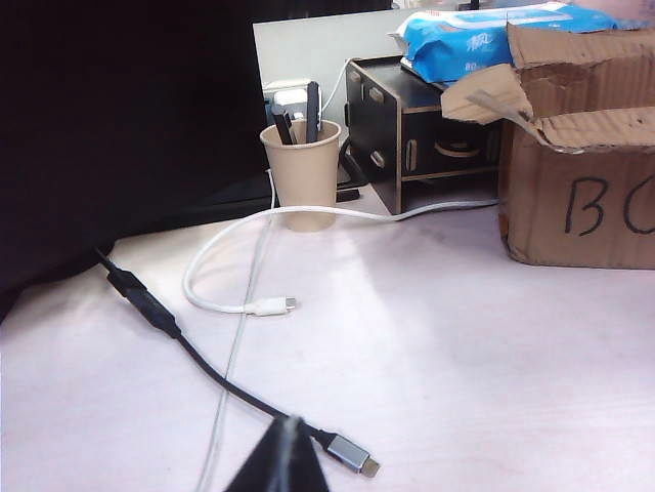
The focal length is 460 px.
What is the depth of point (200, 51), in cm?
39.8
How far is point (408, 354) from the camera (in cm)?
30.6
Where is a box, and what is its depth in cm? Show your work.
Location: (576, 97)
Edge pixels: (548, 31), (548, 264)
Size in the image = 264 - 31 = 233 px
Actual size ≈ 20.5 cm
Depth = focal length · actual size / size in the image = 460 · 20.5 / 233 = 40.5 cm
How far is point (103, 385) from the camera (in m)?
0.30
